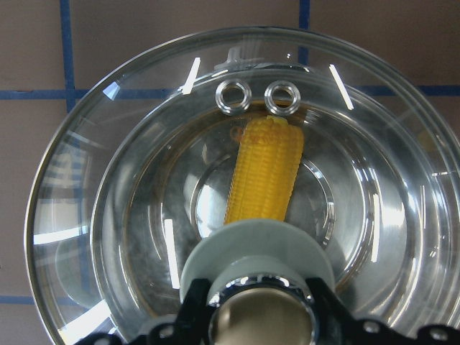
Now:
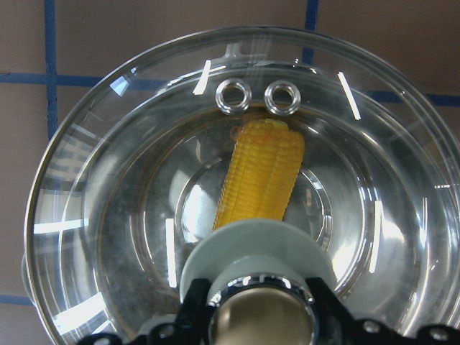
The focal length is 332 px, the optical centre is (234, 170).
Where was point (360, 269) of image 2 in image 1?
[362, 256]
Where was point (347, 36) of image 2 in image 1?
[340, 37]
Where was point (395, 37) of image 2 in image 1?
[386, 35]
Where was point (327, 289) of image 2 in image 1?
on the gripper
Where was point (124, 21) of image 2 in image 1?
[133, 37]
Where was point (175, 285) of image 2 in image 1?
hidden
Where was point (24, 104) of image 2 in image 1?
[46, 118]
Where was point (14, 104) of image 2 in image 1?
[38, 119]
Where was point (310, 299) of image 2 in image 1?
moved
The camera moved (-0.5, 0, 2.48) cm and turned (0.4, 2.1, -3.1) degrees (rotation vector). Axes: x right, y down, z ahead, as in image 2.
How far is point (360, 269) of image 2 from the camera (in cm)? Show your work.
In image 1: (362, 256)
Lens distortion: small
Corrected for the turn = (362, 256) rotated by (-0.4, -2.1, 3.1) degrees = (344, 264)
Shift in x = 344 - 360 = -16 px
Pixels from centre = 344 - 234 = 110 px
Depth = (focal length × move right - pixels from centre × move ahead) / shift = (332 × (-0.5) - 110 × 2.48) / (-16) = (-166 - 272.8) / (-16) = -438.8 / (-16) = 27.4 cm
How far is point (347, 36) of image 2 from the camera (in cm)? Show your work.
In image 1: (340, 37)
Lens distortion: small
Corrected for the turn = (340, 37) rotated by (-0.4, -2.1, 3.1) degrees = (333, 47)
Shift in x = 333 - 347 = -14 px
Pixels from centre = 333 - 234 = 99 px
Depth = (focal length × move right - pixels from centre × move ahead) / shift = (332 × (-0.5) - 99 × 2.48) / (-14) = (-166 - 245.52) / (-14) = -411.52 / (-14) = 29.4 cm
